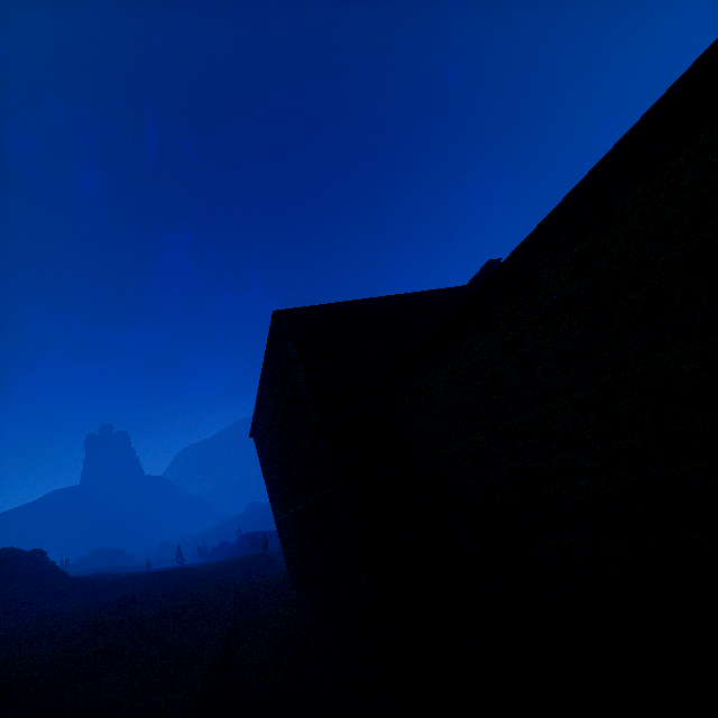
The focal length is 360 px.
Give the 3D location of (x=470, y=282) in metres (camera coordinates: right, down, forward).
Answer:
(6.22, -4.28, 20.00)

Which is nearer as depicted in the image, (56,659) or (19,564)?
(56,659)

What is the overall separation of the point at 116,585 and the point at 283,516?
35718 mm

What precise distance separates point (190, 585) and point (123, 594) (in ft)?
22.0

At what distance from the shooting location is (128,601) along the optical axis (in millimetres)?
32219

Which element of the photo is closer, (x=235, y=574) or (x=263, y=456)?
(x=263, y=456)

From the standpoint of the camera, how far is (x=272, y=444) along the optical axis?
1944 cm

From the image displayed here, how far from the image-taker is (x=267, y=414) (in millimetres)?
18828

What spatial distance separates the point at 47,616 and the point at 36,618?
1.34 m

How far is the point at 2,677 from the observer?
1439cm

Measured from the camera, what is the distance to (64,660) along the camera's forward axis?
654 inches

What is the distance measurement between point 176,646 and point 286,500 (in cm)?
1082

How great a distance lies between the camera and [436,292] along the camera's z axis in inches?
610

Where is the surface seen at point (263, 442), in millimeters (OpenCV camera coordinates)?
(-5937, 5173, 22219)

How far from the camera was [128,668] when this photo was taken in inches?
662

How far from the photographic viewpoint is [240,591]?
31.2 m

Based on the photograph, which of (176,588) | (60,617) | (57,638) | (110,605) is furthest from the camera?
(176,588)

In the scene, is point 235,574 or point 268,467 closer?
point 268,467

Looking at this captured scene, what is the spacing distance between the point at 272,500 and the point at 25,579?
37044mm

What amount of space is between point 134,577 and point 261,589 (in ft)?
88.3

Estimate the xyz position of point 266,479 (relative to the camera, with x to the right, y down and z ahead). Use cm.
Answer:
(-622, 810, 2411)

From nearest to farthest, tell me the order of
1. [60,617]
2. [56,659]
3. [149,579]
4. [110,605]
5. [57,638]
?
[56,659] → [57,638] → [60,617] → [110,605] → [149,579]

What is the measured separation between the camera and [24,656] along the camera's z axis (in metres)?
16.6
